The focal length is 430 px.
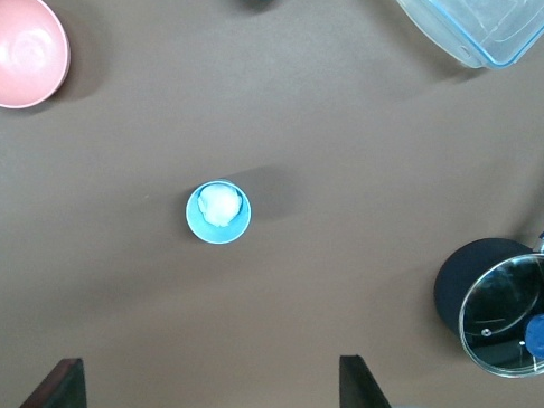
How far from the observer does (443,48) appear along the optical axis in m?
0.52

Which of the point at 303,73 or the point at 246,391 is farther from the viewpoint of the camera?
the point at 246,391

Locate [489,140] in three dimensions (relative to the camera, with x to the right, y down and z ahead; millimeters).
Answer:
(290, -85, 597)

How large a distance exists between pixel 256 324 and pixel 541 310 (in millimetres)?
385

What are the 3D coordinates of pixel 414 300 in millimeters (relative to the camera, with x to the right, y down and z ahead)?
(206, 139, 641)

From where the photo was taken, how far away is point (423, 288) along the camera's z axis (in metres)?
0.64

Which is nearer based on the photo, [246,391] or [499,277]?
[499,277]

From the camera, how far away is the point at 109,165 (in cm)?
56.6

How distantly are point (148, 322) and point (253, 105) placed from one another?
0.34 m

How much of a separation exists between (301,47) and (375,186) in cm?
20.8

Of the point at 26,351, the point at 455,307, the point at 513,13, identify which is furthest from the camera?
the point at 26,351

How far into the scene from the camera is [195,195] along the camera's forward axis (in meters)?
0.58

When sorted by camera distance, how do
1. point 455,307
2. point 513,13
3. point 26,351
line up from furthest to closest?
1. point 26,351
2. point 455,307
3. point 513,13

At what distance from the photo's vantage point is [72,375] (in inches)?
5.28

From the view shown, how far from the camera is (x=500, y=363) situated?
23.29 inches

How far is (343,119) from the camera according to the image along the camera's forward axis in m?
0.58

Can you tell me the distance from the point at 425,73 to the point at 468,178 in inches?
6.09

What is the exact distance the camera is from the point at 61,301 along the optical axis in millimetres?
602

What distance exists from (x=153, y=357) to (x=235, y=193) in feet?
0.91

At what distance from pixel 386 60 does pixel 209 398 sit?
545 millimetres

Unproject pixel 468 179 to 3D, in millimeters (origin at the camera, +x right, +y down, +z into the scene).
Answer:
(266, -34, 607)

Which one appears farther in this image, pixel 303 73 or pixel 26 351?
pixel 26 351

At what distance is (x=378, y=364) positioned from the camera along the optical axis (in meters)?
0.66
